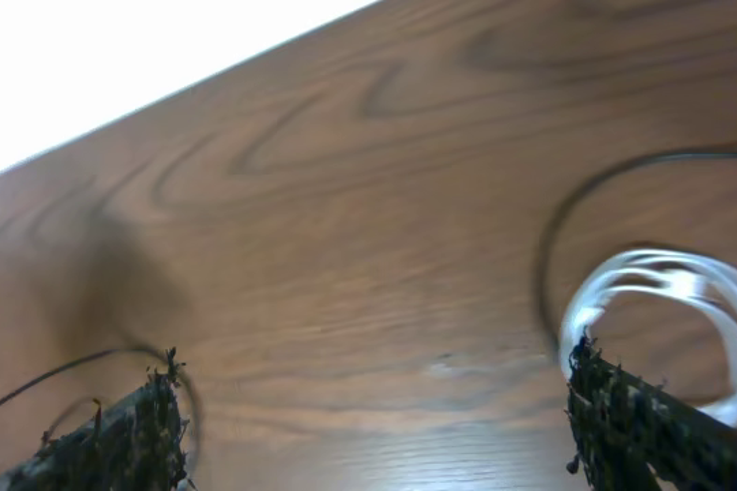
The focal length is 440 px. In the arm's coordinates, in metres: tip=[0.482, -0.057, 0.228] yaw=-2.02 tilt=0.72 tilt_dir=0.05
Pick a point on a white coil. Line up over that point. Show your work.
White coil: pixel (674, 274)
Spot straight below the gripper: (494, 354)
Offset right in the image ≈ 0.112 m
Offset up in the image ≈ 0.052 m
Image right, in the arm's axes = (cos(yaw), sin(yaw)) = (cos(-2.02), sin(-2.02)) = (-0.434, -0.901)
Image up, in the arm's axes = (-sin(yaw), cos(yaw)) = (0.901, -0.434)
Move = offset right * image right + offset up * image up = 0.112 * (-0.434, -0.901) + 0.052 * (0.901, -0.434) = (-0.002, -0.123) m
New position = tip + move = (0.482, -0.057) + (-0.002, -0.123) = (0.480, -0.180) m
Distance to move = sqrt((-0.002)^2 + (-0.123)^2) = 0.123 m
Lined up to begin with (within 0.02 m)? 0.123 >= 0.02, so no
